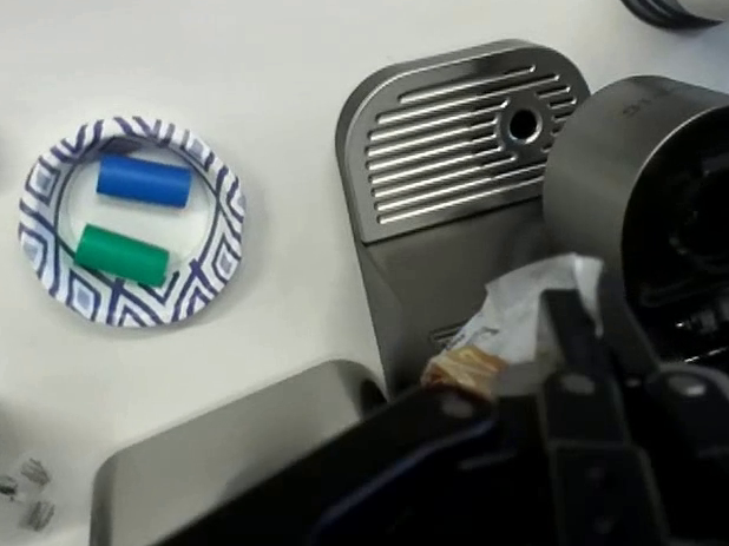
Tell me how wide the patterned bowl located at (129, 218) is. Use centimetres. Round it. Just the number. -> 15
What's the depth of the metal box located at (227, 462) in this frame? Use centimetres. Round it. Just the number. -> 63
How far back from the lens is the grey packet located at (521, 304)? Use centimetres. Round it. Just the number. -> 17
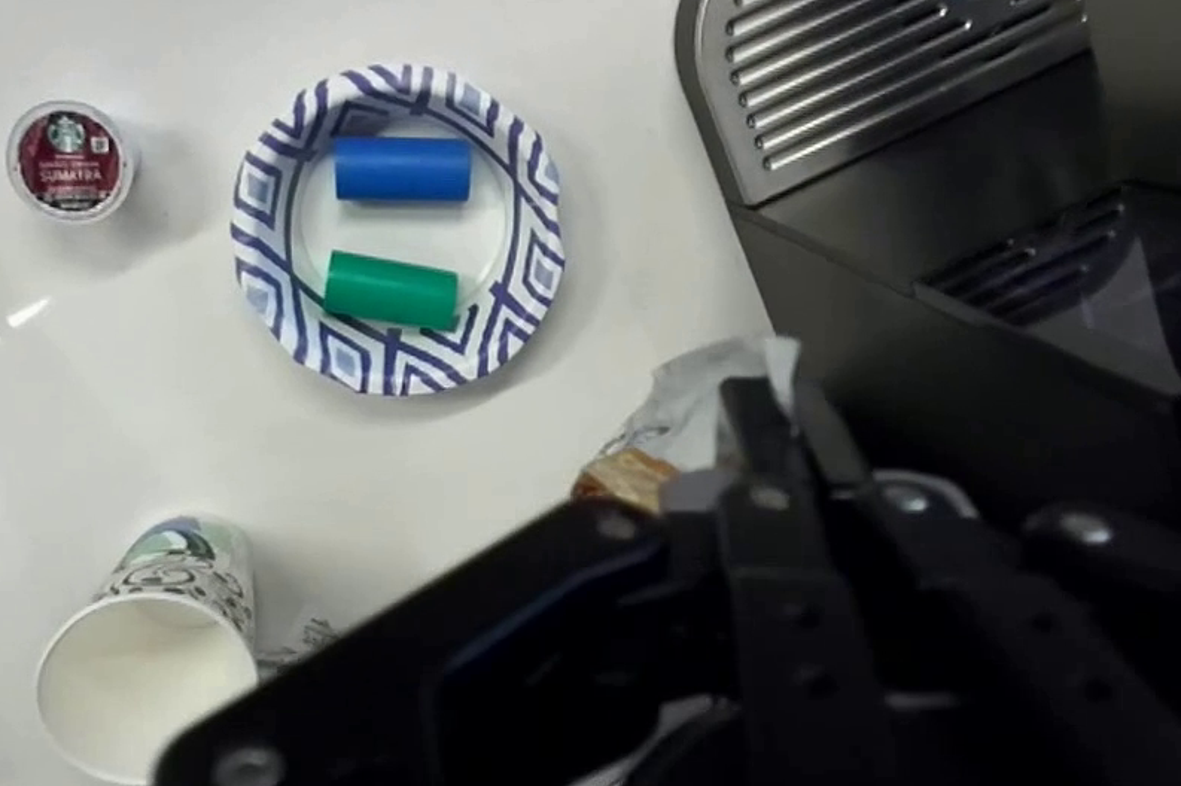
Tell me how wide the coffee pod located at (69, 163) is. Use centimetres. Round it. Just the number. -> 5
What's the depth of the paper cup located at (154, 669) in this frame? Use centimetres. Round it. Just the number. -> 52
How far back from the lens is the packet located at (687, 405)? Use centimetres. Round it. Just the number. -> 17
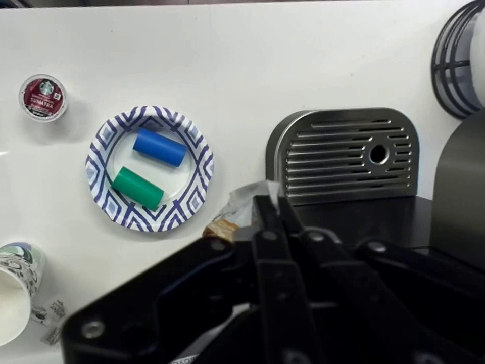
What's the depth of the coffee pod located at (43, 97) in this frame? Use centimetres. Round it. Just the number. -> 40
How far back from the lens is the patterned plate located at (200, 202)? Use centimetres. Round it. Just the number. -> 46
